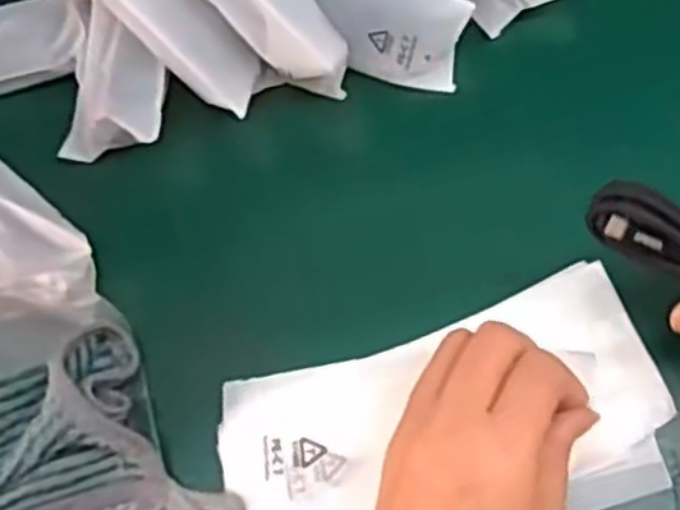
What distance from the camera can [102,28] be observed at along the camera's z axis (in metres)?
0.435

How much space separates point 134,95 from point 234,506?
187 mm

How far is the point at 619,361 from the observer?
36.2cm

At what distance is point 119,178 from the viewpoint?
1.473ft

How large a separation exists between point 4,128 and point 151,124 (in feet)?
0.270

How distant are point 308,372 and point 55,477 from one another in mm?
105

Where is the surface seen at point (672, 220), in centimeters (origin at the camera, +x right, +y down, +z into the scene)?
(12.5, -1.2, 31.3)

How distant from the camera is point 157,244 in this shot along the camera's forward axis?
459mm

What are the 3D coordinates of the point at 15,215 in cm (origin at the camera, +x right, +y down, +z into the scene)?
(-13.6, -1.9, 41.0)

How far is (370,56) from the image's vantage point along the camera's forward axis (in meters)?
0.423

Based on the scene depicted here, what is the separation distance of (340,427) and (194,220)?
0.143 metres

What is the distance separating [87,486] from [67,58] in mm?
199

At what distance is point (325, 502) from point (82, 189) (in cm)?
19.0

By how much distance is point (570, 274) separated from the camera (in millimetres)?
382

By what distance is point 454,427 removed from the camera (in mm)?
313

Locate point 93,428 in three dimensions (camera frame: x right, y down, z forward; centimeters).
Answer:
(-9.2, 6.6, 37.3)

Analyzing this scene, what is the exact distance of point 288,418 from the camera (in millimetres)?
385

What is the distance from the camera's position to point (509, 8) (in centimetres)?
41.8
